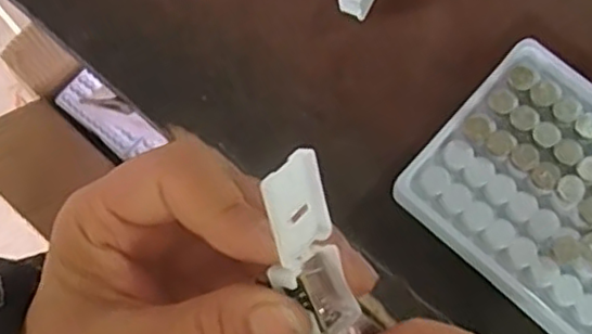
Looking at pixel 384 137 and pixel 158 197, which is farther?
pixel 384 137

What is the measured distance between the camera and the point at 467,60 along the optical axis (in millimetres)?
347

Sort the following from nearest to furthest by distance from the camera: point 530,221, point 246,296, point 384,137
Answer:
point 246,296 < point 530,221 < point 384,137

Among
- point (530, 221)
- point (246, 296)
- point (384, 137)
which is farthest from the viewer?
point (384, 137)

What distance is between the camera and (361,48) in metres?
0.348

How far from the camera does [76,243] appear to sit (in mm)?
212

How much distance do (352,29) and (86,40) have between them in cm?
13.3

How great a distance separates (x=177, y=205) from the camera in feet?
0.647

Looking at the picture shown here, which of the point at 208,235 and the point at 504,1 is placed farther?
the point at 504,1

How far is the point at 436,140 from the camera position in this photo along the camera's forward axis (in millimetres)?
314

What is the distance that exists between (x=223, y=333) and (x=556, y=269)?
168mm

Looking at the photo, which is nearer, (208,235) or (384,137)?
(208,235)

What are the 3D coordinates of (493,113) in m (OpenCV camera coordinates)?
(0.087, -0.024, 0.315)

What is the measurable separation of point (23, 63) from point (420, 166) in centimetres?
63.6

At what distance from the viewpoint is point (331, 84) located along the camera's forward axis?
0.345 m

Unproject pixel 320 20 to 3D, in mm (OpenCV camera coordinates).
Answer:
(12, -73, 350)

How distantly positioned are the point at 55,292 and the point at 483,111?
0.197 meters

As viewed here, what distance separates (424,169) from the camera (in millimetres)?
313

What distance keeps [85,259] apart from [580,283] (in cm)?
20.4

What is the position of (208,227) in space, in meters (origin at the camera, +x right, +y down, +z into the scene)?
(-0.024, 0.017, 0.193)

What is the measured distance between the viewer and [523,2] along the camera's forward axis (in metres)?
0.353

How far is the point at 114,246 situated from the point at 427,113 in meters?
0.182

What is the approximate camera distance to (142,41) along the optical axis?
34.4 centimetres
